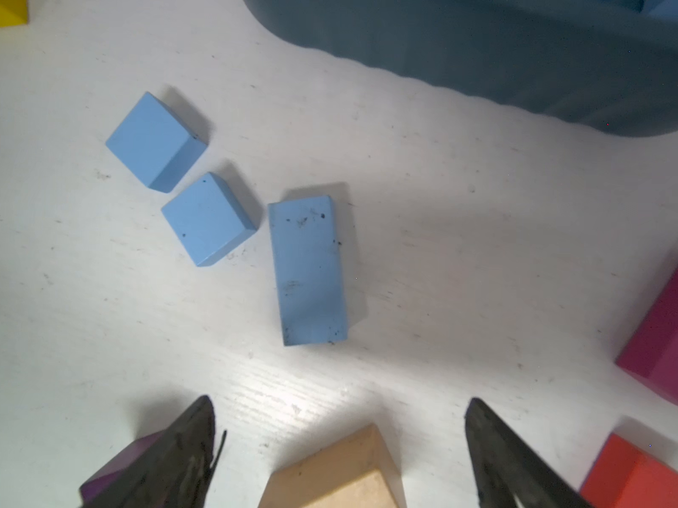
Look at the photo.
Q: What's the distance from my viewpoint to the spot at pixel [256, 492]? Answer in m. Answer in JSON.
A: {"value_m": 0.143}
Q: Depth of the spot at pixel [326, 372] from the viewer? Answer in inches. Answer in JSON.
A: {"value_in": 5.5}
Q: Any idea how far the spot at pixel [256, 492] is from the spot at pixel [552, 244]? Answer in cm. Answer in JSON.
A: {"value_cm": 18.3}
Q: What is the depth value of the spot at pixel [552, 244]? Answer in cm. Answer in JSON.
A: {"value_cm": 13.5}
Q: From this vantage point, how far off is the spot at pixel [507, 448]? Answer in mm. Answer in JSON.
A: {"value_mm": 71}
